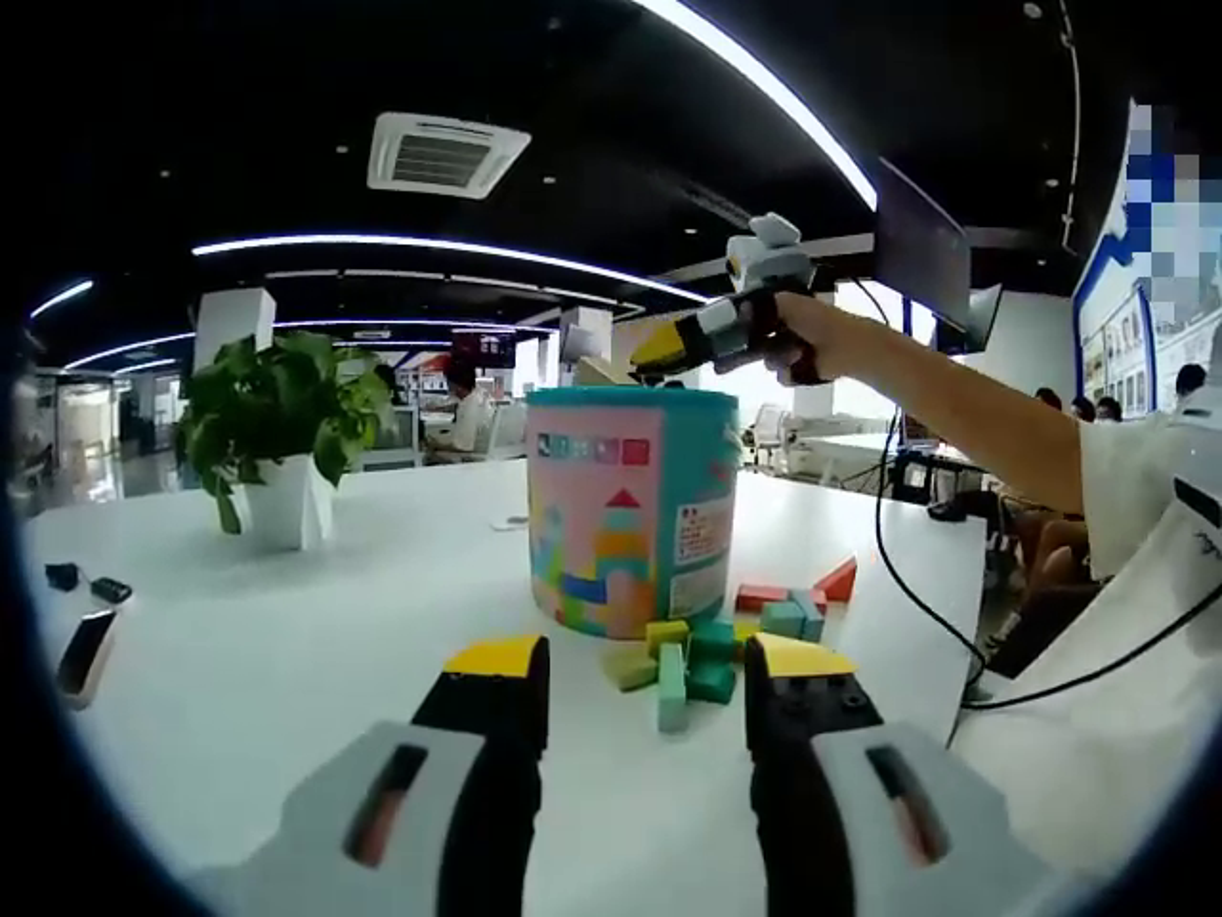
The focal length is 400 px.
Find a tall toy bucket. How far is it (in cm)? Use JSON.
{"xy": [631, 507], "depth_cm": 29.5}
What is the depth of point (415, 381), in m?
5.554
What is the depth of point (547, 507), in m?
0.322
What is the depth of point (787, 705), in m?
0.073
